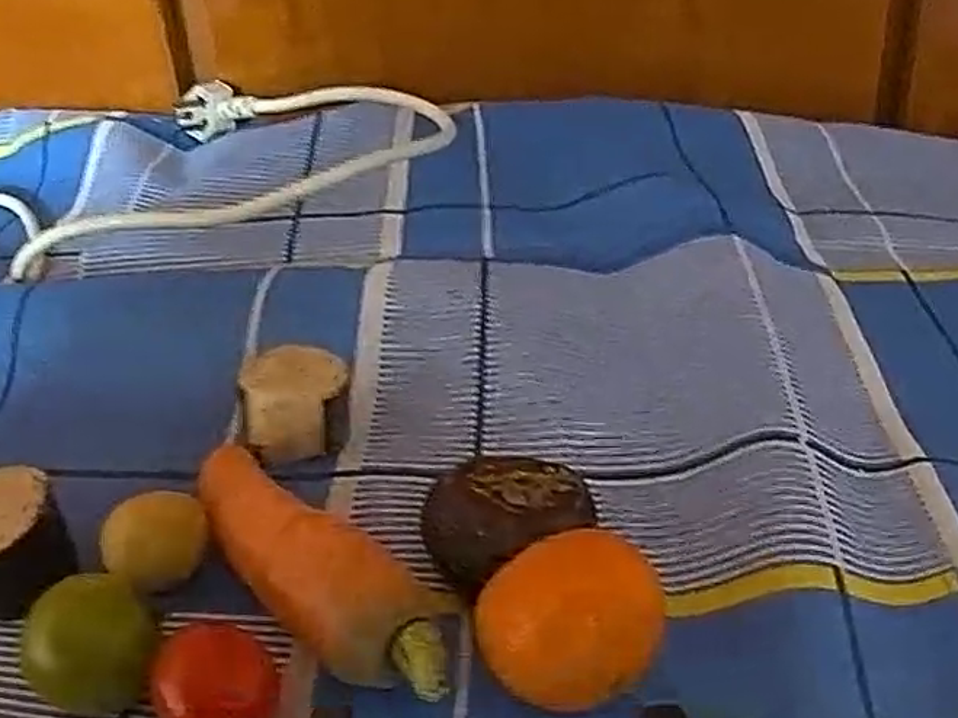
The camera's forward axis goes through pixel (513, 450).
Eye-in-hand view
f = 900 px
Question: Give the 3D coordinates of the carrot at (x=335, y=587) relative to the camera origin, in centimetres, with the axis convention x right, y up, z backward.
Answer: (-3.5, -2.1, -19.2)

